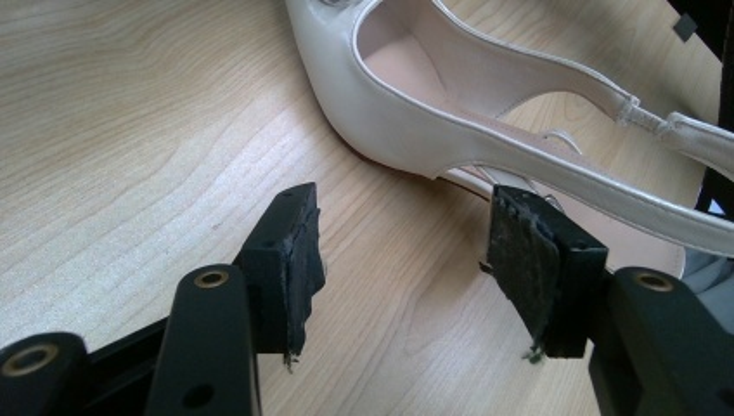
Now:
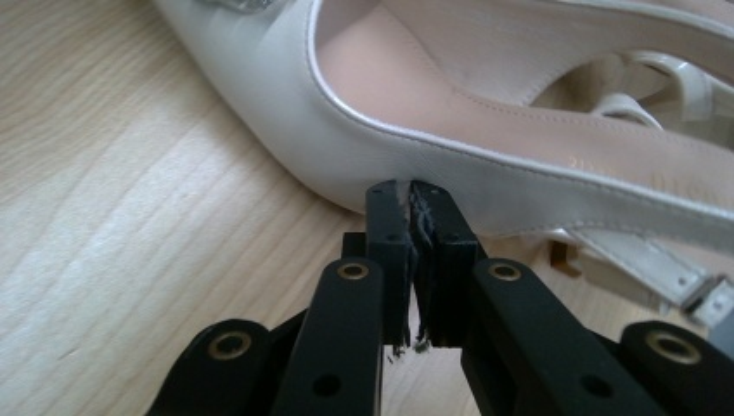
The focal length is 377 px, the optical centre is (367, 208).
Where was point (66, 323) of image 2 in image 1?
[216, 208]
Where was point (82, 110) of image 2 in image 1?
[228, 89]
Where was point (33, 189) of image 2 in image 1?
[202, 131]
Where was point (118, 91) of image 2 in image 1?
[248, 80]
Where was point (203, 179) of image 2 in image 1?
[295, 137]
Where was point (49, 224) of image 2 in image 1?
[209, 151]
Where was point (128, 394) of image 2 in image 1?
hidden
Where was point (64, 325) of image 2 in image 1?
[215, 209]
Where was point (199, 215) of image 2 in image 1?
[292, 158]
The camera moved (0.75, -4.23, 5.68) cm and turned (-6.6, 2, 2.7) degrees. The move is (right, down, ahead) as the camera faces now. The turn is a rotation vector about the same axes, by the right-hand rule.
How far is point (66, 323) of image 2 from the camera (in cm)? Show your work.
Same point in image 1: (216, 208)
Lens distortion: small
With the camera's turn undone = (216, 208) rotated by (6.6, -2, -2.7) degrees = (199, 172)
Parallax in y = 172 - 323 = -151 px
Pixels from centre = 172 - 208 = -36 px
Depth = (focal length · move down - pixels from centre · move ahead) / parallax = (377 · (-4.23) - (-36) · 5.68) / (-151) = (-1594.71 - (-204.48)) / (-151) = -1390.23 / (-151) = 9.2 cm
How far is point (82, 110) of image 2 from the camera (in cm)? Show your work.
Same point in image 1: (228, 89)
Lens distortion: small
With the camera's turn undone = (228, 89) rotated by (6.6, -2, -2.7) degrees = (199, 45)
Parallax in x = 199 - 82 = 117 px
Pixels from centre = 199 - 367 = -168 px
Depth = (focal length · move right - pixels from centre · move ahead) / parallax = (377 · 0.75 - (-168) · 5.68) / 117 = (282.75 - (-954.24)) / 117 = 1236.99 / 117 = 10.6 cm
